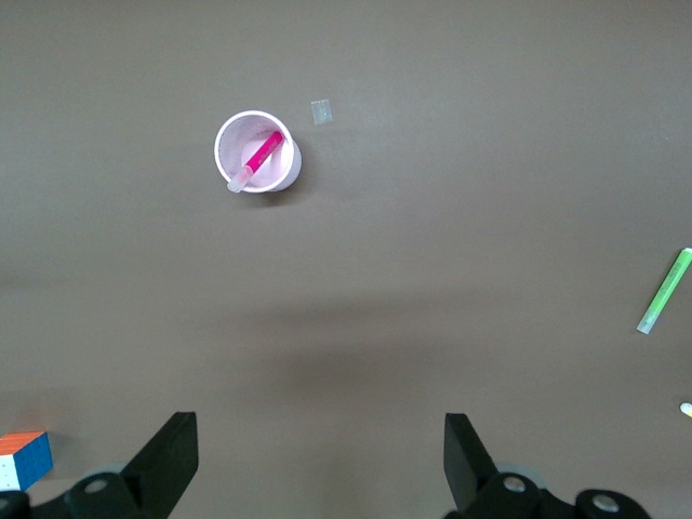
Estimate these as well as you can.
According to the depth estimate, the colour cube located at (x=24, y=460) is 23 in from the camera.
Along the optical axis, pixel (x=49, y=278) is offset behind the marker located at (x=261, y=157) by 3 in.
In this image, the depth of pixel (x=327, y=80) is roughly 21 in.
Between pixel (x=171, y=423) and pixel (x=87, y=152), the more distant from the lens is pixel (x=87, y=152).
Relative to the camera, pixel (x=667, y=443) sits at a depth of 24 in.
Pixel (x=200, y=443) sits 25 in from the camera.
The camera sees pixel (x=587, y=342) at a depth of 23 in.
